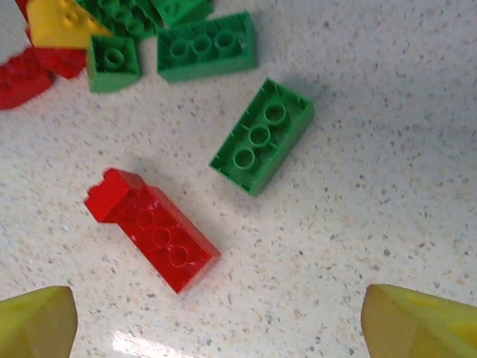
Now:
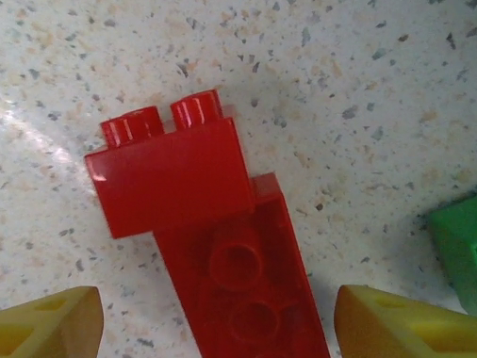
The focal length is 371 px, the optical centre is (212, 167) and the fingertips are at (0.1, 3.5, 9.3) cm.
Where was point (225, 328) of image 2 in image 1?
[153, 245]
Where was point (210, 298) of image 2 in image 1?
[142, 236]
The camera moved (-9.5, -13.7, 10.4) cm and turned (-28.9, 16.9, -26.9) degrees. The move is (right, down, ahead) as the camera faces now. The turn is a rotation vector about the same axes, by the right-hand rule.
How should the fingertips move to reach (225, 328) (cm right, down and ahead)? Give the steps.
Same point in image 1: (153, 245)
Lens distortion: small
Corrected for the turn = (153, 245) rotated by (28.9, -16.9, 26.9) degrees = (41, -14)
Shift in y = -14 - 328 = -342 px
Pixels from centre = -14 - 167 = -181 px
Depth = (focal length * move down - pixels from centre * move ahead) / shift = (371 * (-13.7) - (-181) * 10.4) / (-342) = (-5082.7 - (-1882.4)) / (-342) = -3200.3 / (-342) = 9.4 cm
Right of the camera = (x - centre x) * depth / focal length = (225 - 212) * 9.4 / 371 = 0.3 cm
Down from the camera = (y - centre y) * depth / focal length = (328 - 167) * 9.4 / 371 = 4.1 cm
From the fingertips = (right, down, depth) - fingertips = (0.3, 4.1, 9.4) - (0.1, 3.5, 9.3) = (0.2, 0.6, 0.1) cm
Between the fingers? yes
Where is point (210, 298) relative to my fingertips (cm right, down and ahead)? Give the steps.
Same point in image 1: (142, 236)
Lens distortion: small
Corrected for the turn = (142, 236) rotated by (28.9, -16.9, 26.9) degrees = (31, -31)
Shift in y = -31 - 298 = -329 px
Pixels from centre = -31 - 167 = -198 px
Depth = (focal length * move down - pixels from centre * move ahead) / shift = (371 * (-13.7) - (-198) * 10.4) / (-329) = (-5082.7 - (-2059.2)) / (-329) = -3023.5 / (-329) = 9.2 cm
Right of the camera = (x - centre x) * depth / focal length = (210 - 212) * 9.2 / 371 = 0.0 cm
Down from the camera = (y - centre y) * depth / focal length = (298 - 167) * 9.2 / 371 = 3.2 cm
From the fingertips = (right, down, depth) - fingertips = (0.0, 3.2, 9.2) - (0.1, 3.5, 9.3) = (-0.1, -0.3, -0.1) cm
Between the fingers? yes
